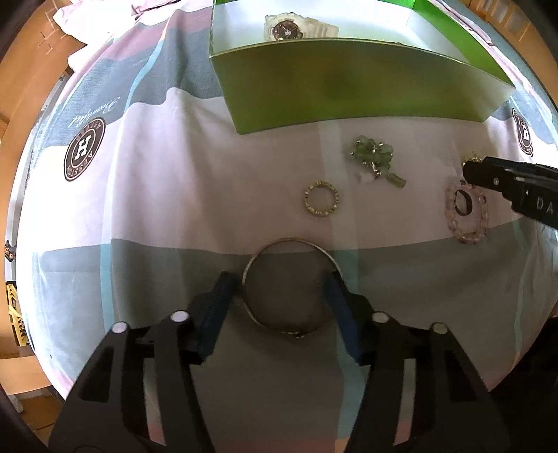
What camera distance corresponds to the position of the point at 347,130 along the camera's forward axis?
0.140 metres

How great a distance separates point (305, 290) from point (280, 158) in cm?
8.4

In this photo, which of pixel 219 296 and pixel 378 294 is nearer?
pixel 219 296

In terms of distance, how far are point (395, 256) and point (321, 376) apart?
9.0 centimetres

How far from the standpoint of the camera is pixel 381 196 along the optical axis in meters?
0.129

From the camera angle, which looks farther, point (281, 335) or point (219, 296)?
point (281, 335)

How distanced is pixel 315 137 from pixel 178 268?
5.00 inches

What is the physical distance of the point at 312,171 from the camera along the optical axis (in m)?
0.135

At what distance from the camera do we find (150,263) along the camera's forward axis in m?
0.125

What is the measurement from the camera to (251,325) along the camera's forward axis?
0.117 metres

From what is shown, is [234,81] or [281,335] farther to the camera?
[281,335]

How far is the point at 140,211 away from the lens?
5.16 inches

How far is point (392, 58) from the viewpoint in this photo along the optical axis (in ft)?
0.269

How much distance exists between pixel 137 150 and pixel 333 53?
6.29 inches

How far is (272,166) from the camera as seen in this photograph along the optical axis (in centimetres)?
13.6

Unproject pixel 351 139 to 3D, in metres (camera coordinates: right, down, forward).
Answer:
(0.051, -0.058, 0.138)

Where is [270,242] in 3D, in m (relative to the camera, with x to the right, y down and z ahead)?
(-0.005, 0.012, 0.127)
